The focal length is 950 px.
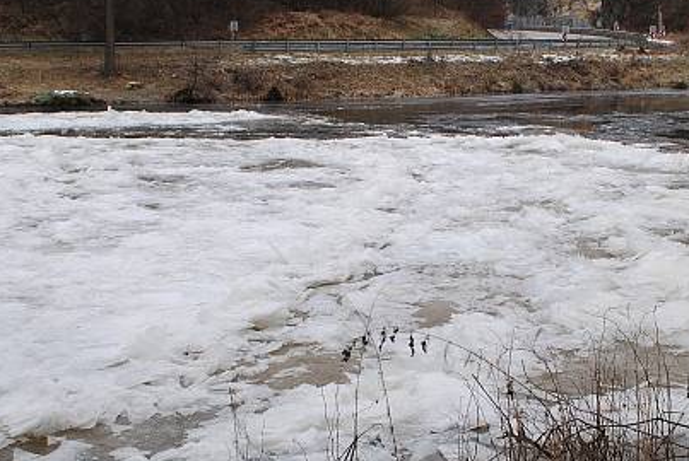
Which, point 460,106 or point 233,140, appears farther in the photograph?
point 460,106

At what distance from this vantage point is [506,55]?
41.6 meters

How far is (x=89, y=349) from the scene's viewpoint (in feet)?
26.8

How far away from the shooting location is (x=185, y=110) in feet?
98.0

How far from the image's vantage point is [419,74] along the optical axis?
37.2 m

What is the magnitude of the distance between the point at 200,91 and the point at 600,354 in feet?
86.8

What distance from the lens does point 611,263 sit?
414 inches

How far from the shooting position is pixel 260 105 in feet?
106

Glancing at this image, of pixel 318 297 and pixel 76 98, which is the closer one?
pixel 318 297

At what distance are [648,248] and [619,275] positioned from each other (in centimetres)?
129

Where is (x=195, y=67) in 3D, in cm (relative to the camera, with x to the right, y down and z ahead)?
(-518, -574, 3384)

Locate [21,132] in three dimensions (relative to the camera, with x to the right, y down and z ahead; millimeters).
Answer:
(-7565, -2338, 23171)

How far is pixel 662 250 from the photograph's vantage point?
430 inches

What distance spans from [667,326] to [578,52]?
3776cm

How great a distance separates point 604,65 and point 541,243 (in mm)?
30356

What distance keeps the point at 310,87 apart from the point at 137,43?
30.6ft

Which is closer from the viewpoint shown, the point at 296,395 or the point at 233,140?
the point at 296,395

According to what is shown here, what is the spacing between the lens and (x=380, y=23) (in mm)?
51512

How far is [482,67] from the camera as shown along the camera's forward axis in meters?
38.4

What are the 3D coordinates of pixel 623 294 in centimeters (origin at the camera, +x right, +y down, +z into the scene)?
(277, 64, 931)

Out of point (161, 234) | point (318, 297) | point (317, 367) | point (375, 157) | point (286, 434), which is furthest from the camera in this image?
point (375, 157)

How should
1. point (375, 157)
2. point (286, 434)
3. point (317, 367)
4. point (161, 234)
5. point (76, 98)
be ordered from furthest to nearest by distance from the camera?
point (76, 98) > point (375, 157) > point (161, 234) > point (317, 367) > point (286, 434)

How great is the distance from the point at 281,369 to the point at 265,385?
1.10 ft
